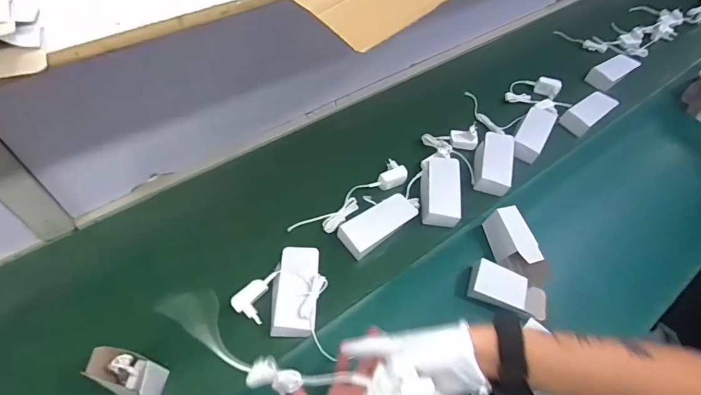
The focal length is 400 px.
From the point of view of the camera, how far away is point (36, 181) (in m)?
0.63

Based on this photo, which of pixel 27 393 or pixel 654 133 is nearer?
pixel 27 393

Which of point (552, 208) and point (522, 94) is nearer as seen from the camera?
point (522, 94)

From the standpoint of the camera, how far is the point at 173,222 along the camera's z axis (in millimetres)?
756

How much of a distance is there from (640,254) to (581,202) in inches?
9.23

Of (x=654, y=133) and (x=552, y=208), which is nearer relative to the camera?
(x=654, y=133)

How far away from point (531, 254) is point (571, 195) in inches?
31.19

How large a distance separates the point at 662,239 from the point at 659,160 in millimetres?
226

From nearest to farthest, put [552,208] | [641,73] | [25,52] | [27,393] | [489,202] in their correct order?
[25,52] < [27,393] < [489,202] < [641,73] < [552,208]

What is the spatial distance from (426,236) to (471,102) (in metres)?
0.45

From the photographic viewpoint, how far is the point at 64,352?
24.07 inches

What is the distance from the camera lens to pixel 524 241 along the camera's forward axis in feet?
2.39

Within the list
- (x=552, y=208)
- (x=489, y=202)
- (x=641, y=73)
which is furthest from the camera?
(x=552, y=208)

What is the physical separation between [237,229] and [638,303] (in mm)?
1215

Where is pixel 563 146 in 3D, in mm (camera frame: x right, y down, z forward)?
(550, -132, 1036)

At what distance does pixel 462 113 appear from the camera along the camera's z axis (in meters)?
1.02

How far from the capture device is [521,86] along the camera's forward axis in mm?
1083

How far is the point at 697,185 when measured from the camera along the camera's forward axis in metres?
1.02

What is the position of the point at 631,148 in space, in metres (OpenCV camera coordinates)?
(0.816, -0.141, 1.167)

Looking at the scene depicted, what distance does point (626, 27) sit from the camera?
1.33 m

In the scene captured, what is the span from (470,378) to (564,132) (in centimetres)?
85.0

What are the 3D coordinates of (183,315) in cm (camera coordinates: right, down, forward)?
(-16.6, 11.6, 39.8)

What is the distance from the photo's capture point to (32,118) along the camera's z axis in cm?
57.3
